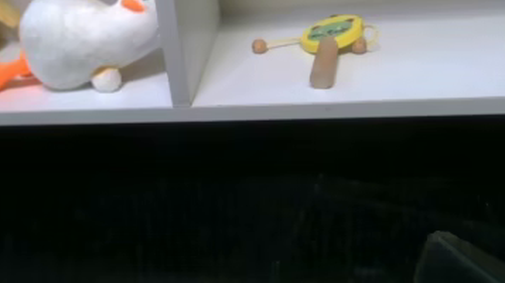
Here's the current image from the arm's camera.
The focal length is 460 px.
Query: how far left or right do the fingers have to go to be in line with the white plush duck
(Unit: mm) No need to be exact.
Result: 87 left
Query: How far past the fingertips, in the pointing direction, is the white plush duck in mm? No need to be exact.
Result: 241
